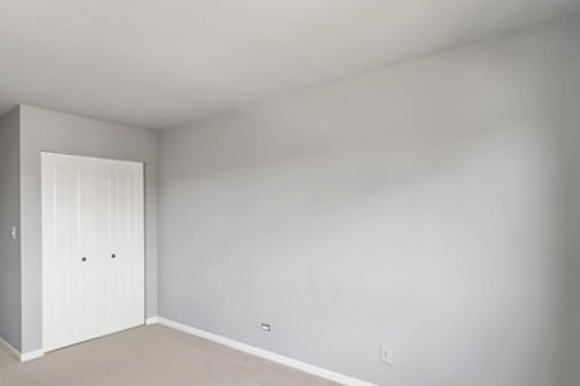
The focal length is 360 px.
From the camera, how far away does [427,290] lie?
2722 mm

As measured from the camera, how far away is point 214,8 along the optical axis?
6.46 ft

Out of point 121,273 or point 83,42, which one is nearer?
point 83,42

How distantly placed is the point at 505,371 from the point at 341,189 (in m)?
1.62

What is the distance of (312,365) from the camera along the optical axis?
3201 mm

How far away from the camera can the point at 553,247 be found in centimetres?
238

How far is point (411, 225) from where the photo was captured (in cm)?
281

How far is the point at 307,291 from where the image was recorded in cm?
326

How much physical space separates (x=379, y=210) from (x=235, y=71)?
5.13 feet

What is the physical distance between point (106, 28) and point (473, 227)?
8.60ft

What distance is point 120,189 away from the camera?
4.10 m

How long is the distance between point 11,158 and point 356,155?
3386mm

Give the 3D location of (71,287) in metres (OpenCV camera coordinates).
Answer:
(-2.40, 1.04, 3.53)

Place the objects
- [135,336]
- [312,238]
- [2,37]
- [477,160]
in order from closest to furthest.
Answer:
1. [2,37]
2. [477,160]
3. [312,238]
4. [135,336]

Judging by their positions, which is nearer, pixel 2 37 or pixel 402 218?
pixel 2 37

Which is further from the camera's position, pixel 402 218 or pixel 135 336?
pixel 135 336

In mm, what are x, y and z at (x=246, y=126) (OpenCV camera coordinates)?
(-493, -675, 3766)

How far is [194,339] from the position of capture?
153 inches

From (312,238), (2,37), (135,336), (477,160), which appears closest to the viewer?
(2,37)

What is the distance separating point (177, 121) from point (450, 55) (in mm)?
2827

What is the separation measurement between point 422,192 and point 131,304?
11.4 feet

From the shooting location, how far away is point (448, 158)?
107 inches

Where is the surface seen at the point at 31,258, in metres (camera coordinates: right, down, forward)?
(-2.61, 0.66, 3.21)
